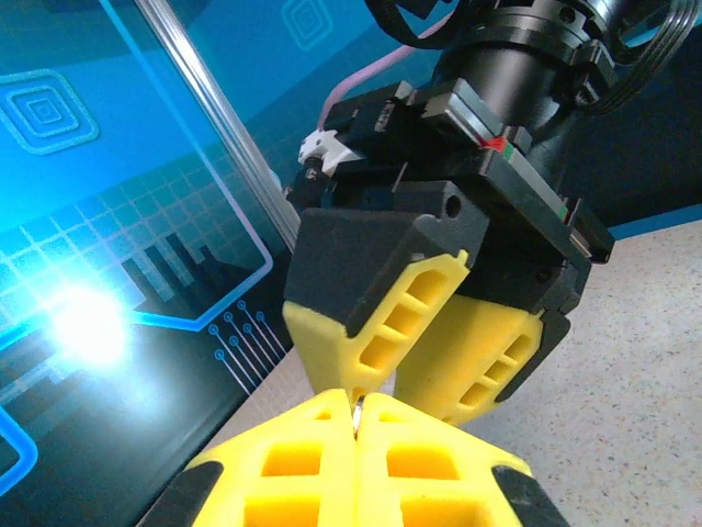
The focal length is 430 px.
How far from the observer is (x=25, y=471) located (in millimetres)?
505

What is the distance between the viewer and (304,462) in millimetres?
73

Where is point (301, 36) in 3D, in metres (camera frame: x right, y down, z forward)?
(-0.082, -0.370, 0.695)

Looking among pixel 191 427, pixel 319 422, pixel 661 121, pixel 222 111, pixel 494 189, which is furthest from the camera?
pixel 222 111

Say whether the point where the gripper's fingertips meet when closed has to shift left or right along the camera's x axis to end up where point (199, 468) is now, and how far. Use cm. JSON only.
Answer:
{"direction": "left", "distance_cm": 2.4}

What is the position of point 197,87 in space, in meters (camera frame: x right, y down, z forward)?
(-0.291, -0.334, 0.808)

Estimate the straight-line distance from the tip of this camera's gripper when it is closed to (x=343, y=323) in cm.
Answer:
2.5

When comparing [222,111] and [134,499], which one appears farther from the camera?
[222,111]

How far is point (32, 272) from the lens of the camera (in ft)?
1.849

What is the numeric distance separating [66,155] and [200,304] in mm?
301

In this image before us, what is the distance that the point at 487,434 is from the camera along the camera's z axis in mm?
382

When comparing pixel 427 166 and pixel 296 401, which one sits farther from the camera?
pixel 296 401

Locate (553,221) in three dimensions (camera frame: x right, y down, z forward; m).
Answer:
(0.061, -0.013, 0.128)

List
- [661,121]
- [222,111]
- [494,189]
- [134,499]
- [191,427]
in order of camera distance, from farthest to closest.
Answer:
1. [222,111]
2. [191,427]
3. [134,499]
4. [661,121]
5. [494,189]

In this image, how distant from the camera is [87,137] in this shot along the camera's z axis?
2.157ft

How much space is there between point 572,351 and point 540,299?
1.079 ft

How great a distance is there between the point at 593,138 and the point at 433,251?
57.2cm

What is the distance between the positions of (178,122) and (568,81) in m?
0.780

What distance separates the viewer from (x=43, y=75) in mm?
633

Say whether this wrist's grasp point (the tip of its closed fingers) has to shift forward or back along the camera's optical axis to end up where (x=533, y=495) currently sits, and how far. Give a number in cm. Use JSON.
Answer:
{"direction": "back", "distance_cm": 3.6}

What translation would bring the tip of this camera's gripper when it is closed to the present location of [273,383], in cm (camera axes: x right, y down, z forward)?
(-13.2, 17.0, 63.1)

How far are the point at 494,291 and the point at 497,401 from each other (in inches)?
1.57

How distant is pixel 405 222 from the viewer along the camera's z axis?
0.107 meters

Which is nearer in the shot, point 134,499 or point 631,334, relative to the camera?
point 631,334

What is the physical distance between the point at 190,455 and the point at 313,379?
621mm

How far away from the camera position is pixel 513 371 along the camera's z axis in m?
0.149

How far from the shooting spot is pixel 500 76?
13.6 cm
